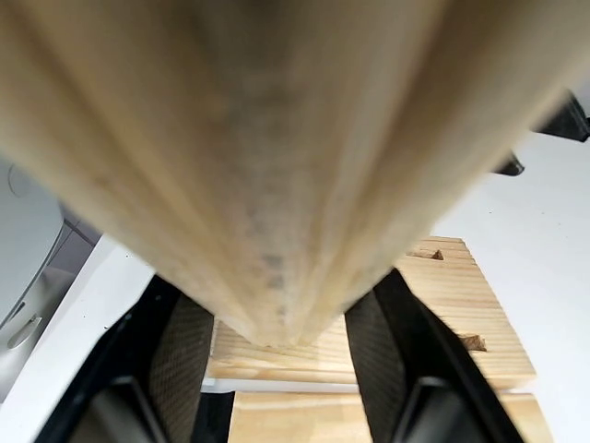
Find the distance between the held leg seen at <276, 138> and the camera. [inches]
approximately 1.7 inches
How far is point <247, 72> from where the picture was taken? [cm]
approximately 3.9 centimetres
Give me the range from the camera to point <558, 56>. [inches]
approximately 1.6 inches
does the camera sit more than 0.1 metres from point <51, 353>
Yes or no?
yes
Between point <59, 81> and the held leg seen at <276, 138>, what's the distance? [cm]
approximately 3.3 centimetres
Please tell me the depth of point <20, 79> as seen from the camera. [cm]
approximately 4.2 centimetres
